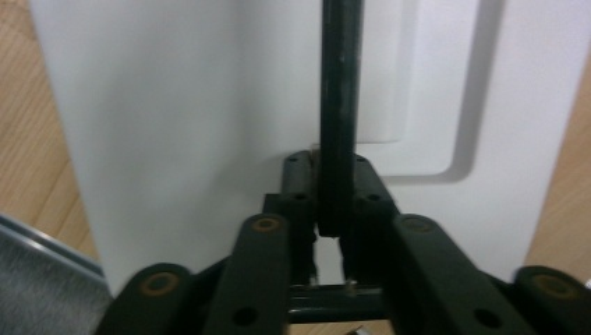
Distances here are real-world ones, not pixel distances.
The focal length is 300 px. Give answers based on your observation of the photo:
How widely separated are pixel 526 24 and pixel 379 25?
1.83 inches

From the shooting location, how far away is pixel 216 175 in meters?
0.12

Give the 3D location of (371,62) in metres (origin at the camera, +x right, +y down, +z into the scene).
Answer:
(0.026, -0.036, 0.103)

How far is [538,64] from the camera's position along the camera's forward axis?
10.1 cm

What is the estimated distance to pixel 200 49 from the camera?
10.2 cm

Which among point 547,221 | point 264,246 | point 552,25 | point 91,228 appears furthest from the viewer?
point 547,221

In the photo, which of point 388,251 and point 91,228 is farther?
point 91,228

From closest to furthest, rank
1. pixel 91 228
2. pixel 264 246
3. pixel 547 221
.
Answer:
pixel 264 246, pixel 91 228, pixel 547 221

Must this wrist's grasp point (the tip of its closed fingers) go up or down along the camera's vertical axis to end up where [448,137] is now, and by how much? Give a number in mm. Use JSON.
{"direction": "up", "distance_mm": 19}

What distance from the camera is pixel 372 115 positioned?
10.9 cm

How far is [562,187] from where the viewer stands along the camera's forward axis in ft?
0.47

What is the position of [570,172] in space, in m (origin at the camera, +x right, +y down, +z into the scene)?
(0.129, 0.002, 0.141)

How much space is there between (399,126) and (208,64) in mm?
71

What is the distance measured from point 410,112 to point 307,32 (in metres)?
0.05

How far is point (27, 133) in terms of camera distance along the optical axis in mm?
126

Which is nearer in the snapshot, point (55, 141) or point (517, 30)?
point (517, 30)

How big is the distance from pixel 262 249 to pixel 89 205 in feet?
0.29

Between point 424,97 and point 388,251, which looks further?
point 424,97

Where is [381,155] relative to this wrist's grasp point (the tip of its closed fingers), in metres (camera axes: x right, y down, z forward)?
(0.023, -0.012, 0.001)

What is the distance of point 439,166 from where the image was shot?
117 mm

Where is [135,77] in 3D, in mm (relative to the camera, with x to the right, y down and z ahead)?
(-55, -31, 103)

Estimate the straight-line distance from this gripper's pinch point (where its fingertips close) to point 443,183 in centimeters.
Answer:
4.8

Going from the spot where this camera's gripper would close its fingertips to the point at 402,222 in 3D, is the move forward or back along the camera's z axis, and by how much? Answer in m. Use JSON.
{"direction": "back", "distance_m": 0.040}

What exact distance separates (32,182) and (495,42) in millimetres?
191

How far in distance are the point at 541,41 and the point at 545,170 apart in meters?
0.05

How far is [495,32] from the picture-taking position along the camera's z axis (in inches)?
3.84

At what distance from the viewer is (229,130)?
0.11 metres
